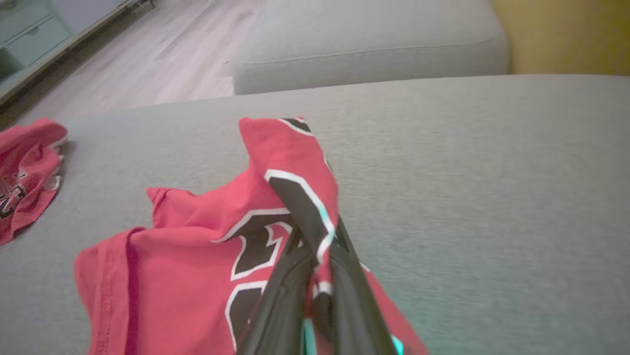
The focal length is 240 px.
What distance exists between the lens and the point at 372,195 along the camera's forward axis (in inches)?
7.93

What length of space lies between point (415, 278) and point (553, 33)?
48.1 centimetres

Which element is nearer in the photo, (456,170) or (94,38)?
(456,170)

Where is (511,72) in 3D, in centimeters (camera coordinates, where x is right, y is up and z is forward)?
(37.2, 23.5, 44.5)

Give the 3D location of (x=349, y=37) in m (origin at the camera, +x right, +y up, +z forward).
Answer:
(0.064, 0.301, 0.455)

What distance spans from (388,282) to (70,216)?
33.1 centimetres

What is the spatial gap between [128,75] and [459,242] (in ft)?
6.35

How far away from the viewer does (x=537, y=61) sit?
396mm

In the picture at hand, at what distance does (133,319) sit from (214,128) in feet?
0.75

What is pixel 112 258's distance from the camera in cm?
15.0

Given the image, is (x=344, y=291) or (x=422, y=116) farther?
(x=422, y=116)

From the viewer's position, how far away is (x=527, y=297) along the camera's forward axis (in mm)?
145

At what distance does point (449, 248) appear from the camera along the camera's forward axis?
169 millimetres

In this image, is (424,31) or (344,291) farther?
(424,31)

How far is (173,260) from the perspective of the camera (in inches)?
5.73

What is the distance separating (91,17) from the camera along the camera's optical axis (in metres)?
1.75

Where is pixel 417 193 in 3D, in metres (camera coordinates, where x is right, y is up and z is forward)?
(0.083, 0.003, 0.197)

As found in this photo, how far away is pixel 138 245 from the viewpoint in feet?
0.50

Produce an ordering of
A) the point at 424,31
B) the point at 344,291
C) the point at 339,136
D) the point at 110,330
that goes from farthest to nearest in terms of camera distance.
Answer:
the point at 424,31, the point at 339,136, the point at 110,330, the point at 344,291

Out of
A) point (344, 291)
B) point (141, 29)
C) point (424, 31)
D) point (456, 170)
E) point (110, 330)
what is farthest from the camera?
point (141, 29)

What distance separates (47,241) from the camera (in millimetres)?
240

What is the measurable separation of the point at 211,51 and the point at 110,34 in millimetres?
1509

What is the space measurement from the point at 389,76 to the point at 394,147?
294mm
